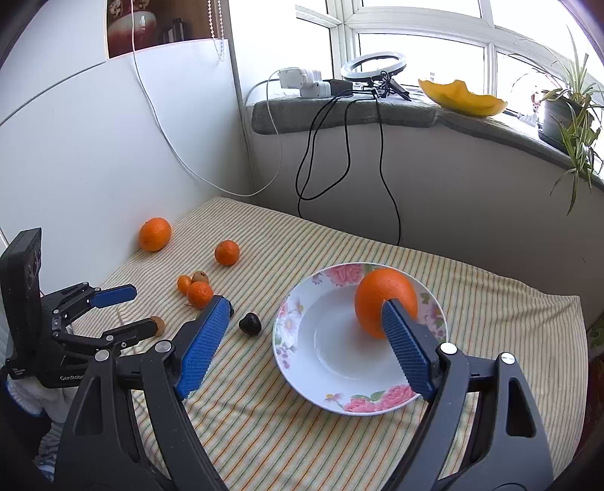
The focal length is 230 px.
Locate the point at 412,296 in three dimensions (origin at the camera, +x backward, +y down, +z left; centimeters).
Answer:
(-19.2, 5.3, -9.9)

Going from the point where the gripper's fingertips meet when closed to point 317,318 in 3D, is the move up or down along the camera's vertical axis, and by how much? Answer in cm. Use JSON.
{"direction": "down", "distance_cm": 5.2}

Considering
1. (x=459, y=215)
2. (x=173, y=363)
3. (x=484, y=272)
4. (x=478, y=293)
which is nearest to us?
(x=173, y=363)

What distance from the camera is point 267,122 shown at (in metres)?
0.49

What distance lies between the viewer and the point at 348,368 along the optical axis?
20.2cm

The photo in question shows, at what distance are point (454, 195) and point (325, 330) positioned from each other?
0.34m

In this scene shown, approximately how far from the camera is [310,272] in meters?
0.32

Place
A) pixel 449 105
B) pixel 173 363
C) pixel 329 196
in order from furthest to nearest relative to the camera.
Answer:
pixel 329 196 > pixel 449 105 > pixel 173 363

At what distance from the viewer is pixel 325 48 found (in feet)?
2.69

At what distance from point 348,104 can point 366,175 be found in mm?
147

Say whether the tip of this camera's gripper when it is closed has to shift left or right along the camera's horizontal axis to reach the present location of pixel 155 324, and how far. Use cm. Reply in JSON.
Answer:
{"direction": "left", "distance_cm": 13.2}

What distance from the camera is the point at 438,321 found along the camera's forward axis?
0.20 metres

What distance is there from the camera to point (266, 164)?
574 millimetres

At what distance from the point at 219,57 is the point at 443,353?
2.074ft

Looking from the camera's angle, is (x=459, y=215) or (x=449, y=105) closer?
(x=449, y=105)

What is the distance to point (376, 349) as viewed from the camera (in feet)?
0.70

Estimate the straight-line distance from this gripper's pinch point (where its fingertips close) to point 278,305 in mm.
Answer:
160

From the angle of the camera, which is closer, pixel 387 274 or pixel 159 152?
pixel 387 274

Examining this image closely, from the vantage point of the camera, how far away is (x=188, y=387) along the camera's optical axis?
0.06 metres

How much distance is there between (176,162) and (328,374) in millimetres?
478

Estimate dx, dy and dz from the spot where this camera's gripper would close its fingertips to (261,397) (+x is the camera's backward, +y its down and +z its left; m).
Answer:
(-0.057, 0.118, 0.042)

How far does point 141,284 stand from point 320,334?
30.3 cm

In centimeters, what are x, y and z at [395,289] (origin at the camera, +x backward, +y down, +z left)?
(-19.7, 4.6, -8.3)

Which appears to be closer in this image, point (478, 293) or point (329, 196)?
point (478, 293)

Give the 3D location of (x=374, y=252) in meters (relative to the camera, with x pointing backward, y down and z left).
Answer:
(-0.333, 0.020, -0.105)

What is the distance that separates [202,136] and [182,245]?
0.26m

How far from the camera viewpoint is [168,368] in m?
0.06
